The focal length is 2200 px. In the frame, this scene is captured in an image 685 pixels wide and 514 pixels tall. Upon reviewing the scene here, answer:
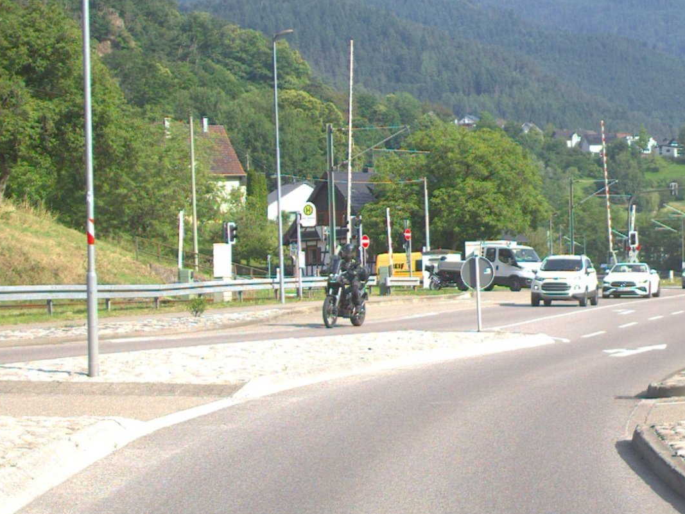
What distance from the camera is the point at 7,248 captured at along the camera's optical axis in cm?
7692

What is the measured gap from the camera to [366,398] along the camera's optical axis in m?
27.6

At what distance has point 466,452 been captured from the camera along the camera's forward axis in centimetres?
1910

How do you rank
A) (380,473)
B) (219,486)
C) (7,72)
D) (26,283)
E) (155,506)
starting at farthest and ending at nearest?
(7,72) > (26,283) > (380,473) > (219,486) > (155,506)

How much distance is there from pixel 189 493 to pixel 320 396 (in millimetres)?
11118

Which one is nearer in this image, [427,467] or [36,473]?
[36,473]

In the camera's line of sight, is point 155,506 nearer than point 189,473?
Yes

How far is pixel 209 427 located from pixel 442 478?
5838mm

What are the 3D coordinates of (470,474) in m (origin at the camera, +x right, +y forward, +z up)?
(0.96, 16.57, -1.63)

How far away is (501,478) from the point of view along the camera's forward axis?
16376 mm

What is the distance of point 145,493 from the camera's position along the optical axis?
15.0 meters

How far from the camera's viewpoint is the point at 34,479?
1419cm

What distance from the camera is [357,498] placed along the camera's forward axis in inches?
577

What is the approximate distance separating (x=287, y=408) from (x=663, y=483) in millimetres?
8946

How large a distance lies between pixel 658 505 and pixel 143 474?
4.19 metres

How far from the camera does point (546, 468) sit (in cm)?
1724

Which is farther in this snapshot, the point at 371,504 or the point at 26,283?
the point at 26,283

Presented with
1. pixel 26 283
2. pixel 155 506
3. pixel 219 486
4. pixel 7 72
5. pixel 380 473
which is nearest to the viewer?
pixel 155 506

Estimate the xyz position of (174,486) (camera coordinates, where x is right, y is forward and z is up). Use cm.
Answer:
(-118, 1543, -160)

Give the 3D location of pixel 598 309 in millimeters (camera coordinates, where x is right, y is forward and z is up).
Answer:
(8106, 69457, -1648)

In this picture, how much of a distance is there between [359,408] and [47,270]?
168ft

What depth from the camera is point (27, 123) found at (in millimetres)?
76947

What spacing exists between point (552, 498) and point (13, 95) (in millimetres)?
64752
